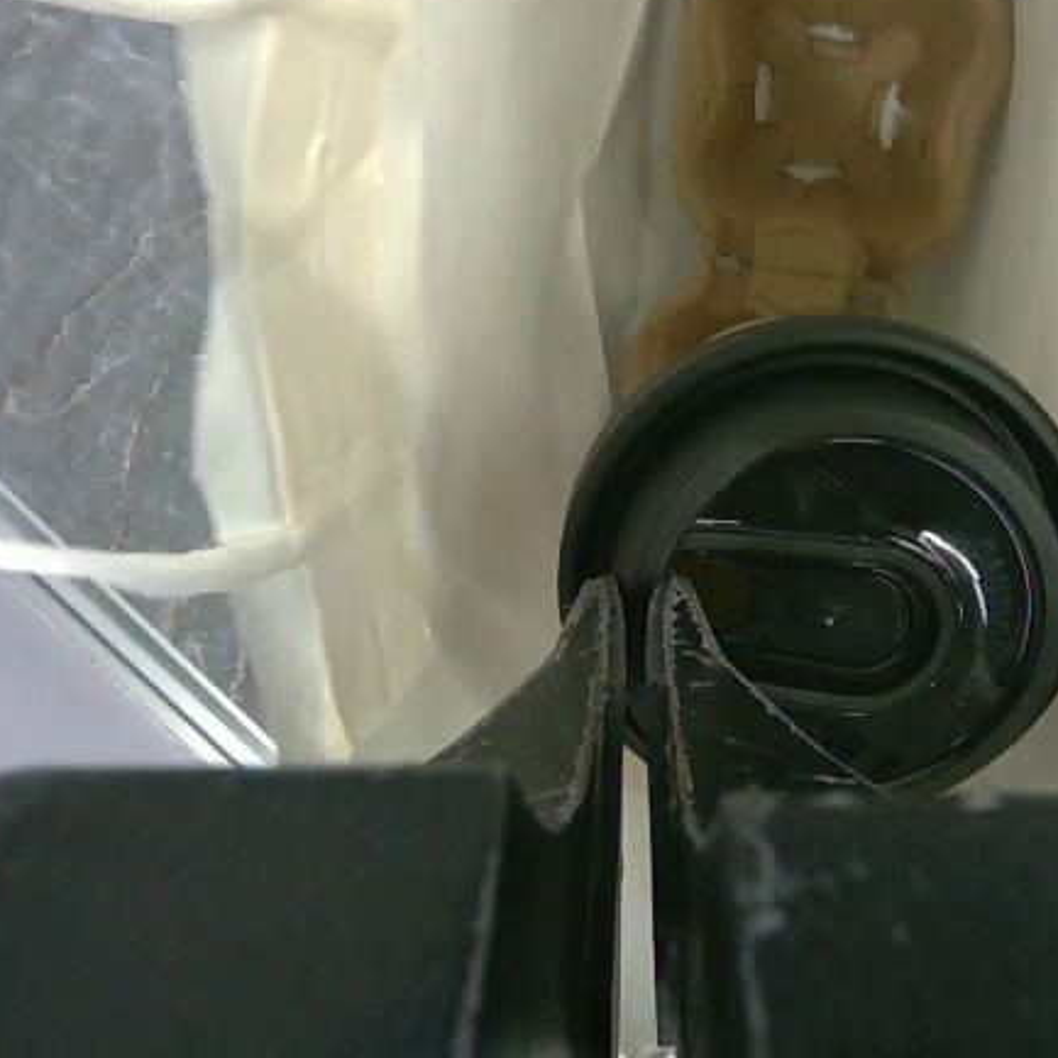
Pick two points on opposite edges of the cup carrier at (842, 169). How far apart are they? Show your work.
Actual size ≈ 10.6 cm
Endpoints: (674, 143), (973, 190)
Size in the image = sqrt((973 - 674)^2 + (190 - 143)^2) = 303 px
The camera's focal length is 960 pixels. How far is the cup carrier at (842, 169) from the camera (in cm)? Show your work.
Depth = focal length * actual size / size in the image = 960 * 10.6 / 303 = 33.6 cm
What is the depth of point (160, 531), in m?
0.41
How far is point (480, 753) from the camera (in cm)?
8.2
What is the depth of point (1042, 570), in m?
0.14
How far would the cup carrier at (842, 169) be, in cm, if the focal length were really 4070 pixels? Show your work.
Depth = focal length * actual size / size in the image = 4070 * 10.6 / 303 = 142.4 cm
